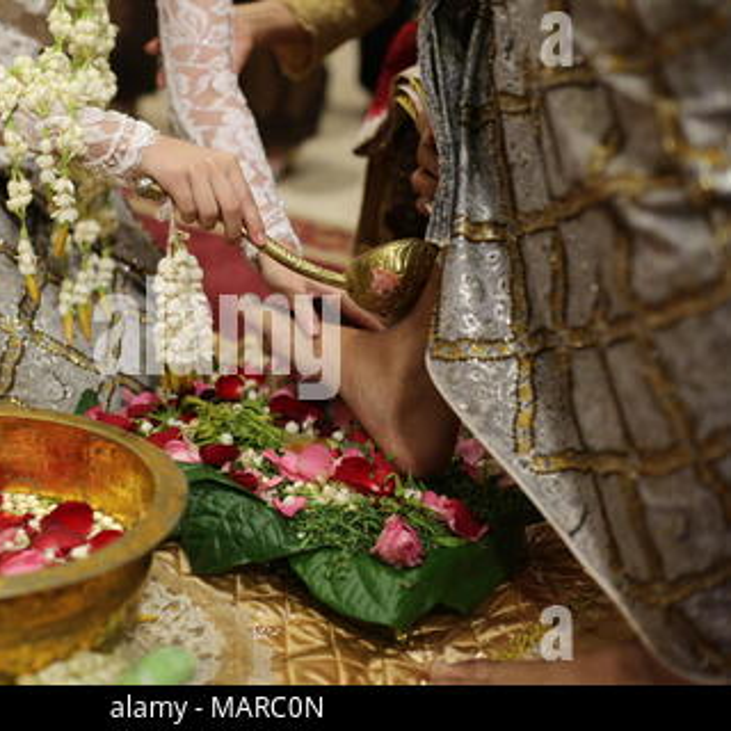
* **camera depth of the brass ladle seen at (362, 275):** 1.8 metres.
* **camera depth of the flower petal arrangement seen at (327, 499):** 1.8 metres.
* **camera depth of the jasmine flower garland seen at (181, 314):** 1.9 metres.
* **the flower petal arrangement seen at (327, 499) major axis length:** 0.4 metres.
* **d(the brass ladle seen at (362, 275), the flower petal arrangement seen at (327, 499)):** 0.2 metres.
